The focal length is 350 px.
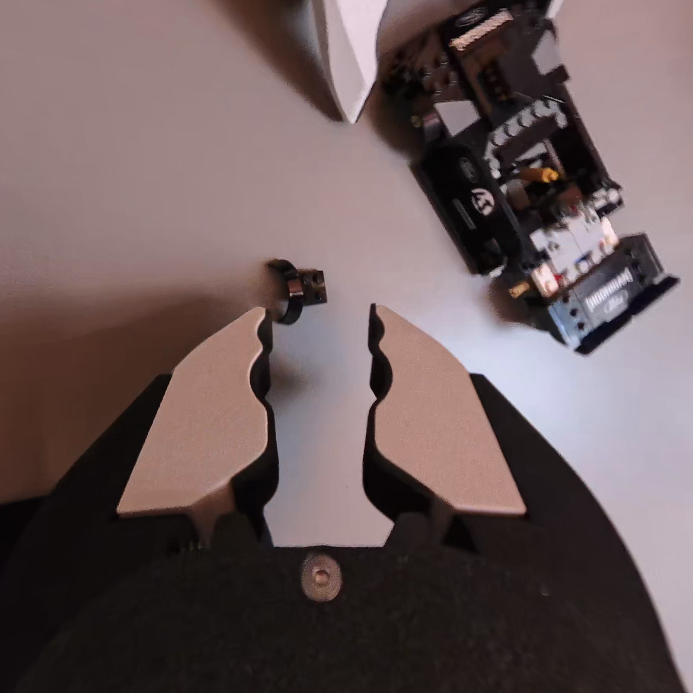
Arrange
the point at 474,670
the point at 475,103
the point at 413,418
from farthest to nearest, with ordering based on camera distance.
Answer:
the point at 475,103 > the point at 413,418 > the point at 474,670

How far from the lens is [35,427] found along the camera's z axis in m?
0.145

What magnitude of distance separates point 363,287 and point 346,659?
0.148 m

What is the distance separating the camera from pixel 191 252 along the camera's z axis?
15.3 centimetres

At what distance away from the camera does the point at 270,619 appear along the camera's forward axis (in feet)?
0.152

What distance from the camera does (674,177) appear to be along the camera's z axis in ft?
0.700

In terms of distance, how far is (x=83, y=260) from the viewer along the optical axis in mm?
142

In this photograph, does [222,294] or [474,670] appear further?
[222,294]

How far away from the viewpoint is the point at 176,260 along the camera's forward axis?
15.2cm

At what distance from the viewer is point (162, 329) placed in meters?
0.154

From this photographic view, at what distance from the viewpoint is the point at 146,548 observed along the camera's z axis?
0.056 meters

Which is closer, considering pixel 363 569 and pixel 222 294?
pixel 363 569

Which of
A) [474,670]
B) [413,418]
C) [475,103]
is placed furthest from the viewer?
[475,103]

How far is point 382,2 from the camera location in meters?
0.123

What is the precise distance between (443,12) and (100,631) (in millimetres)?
249

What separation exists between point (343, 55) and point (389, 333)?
0.367ft

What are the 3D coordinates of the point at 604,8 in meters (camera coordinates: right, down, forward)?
(0.137, -0.181, 0.190)

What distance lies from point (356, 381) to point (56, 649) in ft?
0.476

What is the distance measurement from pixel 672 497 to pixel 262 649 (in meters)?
0.296

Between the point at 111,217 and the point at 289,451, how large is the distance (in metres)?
0.135

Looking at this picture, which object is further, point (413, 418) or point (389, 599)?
point (413, 418)

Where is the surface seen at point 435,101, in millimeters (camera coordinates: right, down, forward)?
(37, -105, 147)

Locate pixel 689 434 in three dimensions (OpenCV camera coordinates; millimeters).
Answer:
(213, 54, 238)
